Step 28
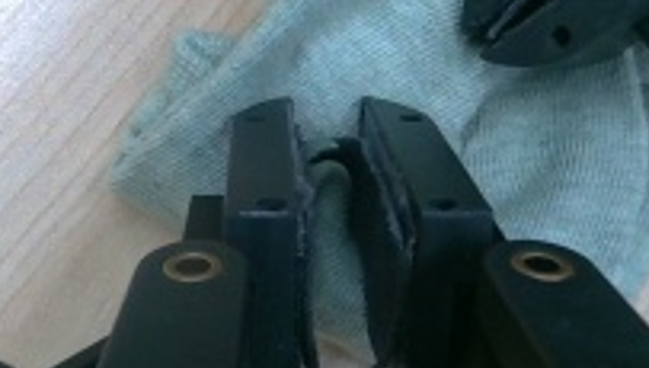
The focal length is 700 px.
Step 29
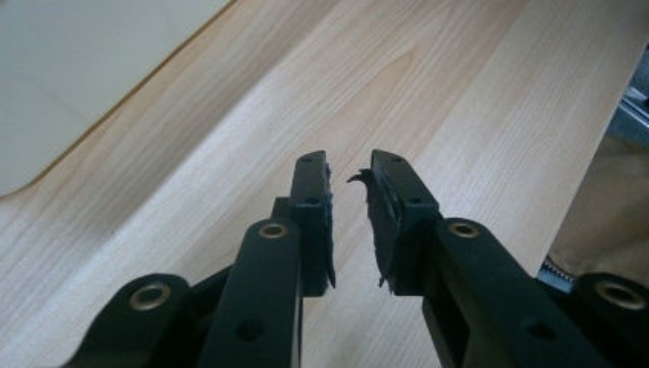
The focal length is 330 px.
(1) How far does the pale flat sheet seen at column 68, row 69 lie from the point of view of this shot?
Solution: 12.2cm
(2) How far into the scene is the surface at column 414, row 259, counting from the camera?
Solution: 7.9cm
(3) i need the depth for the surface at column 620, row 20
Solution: 22.4cm
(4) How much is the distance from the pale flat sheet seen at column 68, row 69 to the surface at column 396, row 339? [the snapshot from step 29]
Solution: 17.3cm
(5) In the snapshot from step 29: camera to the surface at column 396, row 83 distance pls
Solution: 18.7cm
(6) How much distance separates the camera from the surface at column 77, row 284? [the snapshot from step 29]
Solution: 13.8cm
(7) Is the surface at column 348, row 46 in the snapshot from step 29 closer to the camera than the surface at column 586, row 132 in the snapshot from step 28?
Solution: no
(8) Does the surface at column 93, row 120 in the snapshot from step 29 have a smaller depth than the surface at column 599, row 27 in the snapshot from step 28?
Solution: no
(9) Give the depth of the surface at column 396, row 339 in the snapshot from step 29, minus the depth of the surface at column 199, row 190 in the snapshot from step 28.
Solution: 5.5cm
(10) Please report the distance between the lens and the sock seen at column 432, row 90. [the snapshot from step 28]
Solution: 9.8cm
